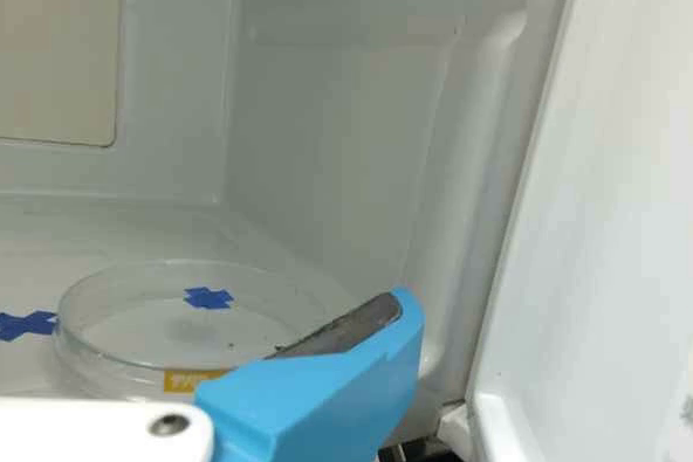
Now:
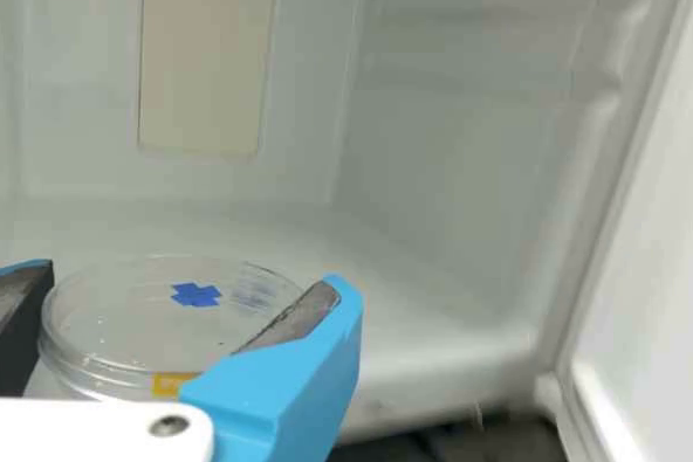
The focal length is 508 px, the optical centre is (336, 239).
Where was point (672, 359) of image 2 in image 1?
[610, 386]
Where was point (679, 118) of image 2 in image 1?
[602, 22]
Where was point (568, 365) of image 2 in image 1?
[476, 394]
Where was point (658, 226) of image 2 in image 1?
[580, 183]
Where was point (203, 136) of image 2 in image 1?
[38, 117]
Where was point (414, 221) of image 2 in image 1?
[302, 216]
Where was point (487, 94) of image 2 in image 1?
[372, 44]
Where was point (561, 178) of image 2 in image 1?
[457, 139]
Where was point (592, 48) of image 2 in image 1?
out of view
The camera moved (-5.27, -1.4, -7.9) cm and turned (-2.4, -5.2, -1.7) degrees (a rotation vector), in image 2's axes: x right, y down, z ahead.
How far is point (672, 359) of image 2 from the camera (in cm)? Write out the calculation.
Same point in image 1: (610, 386)
Lens distortion: small
Without the rotation = (610, 386) rotated by (2.4, 5.2, 1.7) degrees = (664, 380)
Parallax in y = 380 - 359 = 21 px
Pixels from centre = 380 - 239 = 141 px
Depth = (focal length * move down - pixels from centre * move ahead) / parallax = (508 * (-1.4) - 141 * (-7.9)) / 21 = (-711.2 - (-1113.9)) / 21 = 402.7 / 21 = 19.2 cm
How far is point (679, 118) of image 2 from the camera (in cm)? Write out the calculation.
Same point in image 1: (602, 22)
Lens distortion: small
Without the rotation = (602, 22) rotated by (2.4, 5.2, 1.7) degrees = (677, -7)
Parallax in y = -7 - 118 = -125 px
Pixels from centre = -7 - 239 = -246 px
Depth = (focal length * move down - pixels from centre * move ahead) / parallax = (508 * (-1.4) - (-246) * (-7.9)) / (-125) = (-711.2 - 1943.4) / (-125) = -2654.6 / (-125) = 21.2 cm
